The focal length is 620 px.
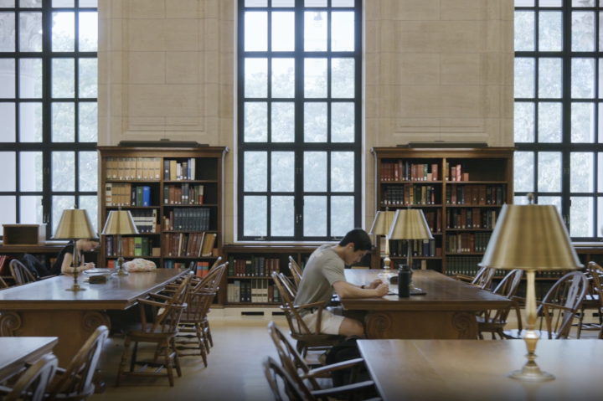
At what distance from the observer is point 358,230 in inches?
180

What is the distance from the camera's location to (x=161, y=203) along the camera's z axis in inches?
312

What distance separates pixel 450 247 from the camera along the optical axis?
8047mm

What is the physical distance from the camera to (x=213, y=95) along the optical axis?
27.3 ft

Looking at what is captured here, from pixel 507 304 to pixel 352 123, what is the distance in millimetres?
5070

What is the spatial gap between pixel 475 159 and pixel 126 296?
5472mm

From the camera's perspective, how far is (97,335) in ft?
8.07

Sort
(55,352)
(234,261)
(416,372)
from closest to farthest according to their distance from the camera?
1. (416,372)
2. (55,352)
3. (234,261)

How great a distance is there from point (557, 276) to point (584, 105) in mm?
2510

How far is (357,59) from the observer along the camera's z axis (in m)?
8.76

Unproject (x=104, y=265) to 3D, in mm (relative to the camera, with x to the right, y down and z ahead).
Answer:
(-2494, 826, 7828)

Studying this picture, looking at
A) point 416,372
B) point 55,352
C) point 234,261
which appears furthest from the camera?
point 234,261

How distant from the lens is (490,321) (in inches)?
217

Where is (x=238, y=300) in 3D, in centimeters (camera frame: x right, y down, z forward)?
(-83, 130, 810)

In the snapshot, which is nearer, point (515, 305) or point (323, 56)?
point (515, 305)

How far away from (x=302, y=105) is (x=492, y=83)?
259 cm

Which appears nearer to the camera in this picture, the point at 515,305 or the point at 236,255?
the point at 515,305

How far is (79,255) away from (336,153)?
12.2 feet

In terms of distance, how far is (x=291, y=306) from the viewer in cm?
442

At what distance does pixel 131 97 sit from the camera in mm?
8375

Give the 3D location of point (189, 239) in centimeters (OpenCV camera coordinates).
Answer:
(-144, 50, 799)

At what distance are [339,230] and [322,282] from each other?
4.17 meters
